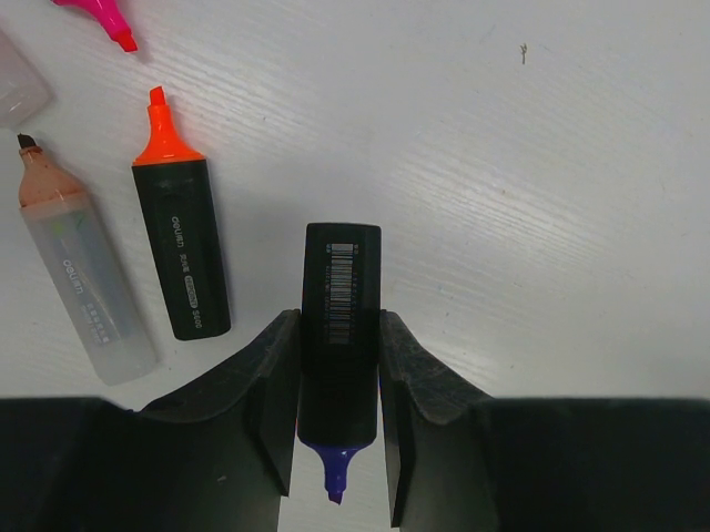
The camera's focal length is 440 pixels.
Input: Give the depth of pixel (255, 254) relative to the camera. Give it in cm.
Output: 19
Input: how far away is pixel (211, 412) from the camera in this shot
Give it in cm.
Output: 7
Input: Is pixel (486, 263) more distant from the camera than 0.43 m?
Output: no
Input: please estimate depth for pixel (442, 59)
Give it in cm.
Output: 18
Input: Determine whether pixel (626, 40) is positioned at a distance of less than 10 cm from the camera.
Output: no
